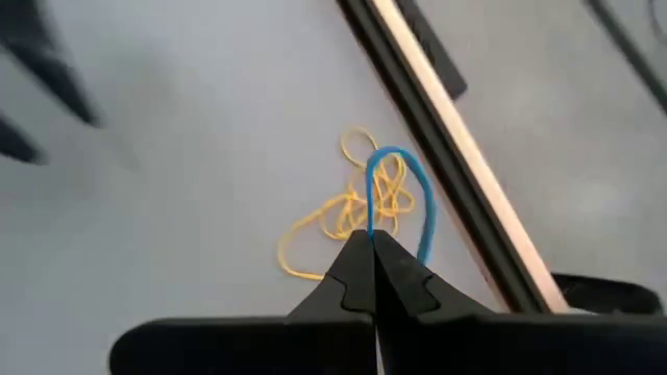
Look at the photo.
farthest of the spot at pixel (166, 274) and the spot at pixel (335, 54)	The spot at pixel (335, 54)
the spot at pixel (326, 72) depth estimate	28 centimetres
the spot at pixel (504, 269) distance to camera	26 centimetres
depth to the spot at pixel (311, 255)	26 centimetres
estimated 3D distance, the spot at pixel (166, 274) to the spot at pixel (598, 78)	105 centimetres
